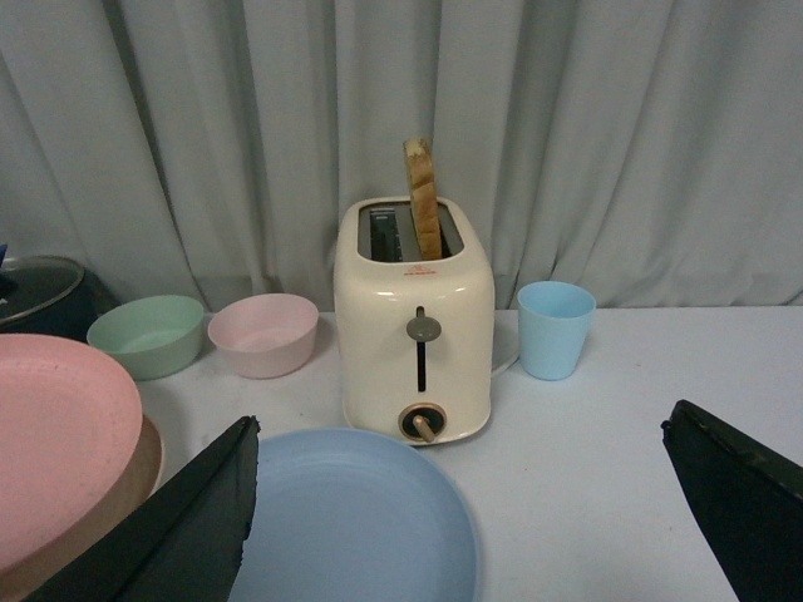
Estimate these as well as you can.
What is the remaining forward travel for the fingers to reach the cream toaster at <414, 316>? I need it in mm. 240mm
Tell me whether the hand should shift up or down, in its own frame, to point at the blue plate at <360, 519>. down
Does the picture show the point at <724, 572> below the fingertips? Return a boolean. true
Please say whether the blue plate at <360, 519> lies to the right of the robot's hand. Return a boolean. false
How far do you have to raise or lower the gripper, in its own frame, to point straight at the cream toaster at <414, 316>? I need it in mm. down 121mm
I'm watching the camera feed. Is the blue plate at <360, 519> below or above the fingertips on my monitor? below
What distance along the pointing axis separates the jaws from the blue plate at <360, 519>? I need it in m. 0.168m
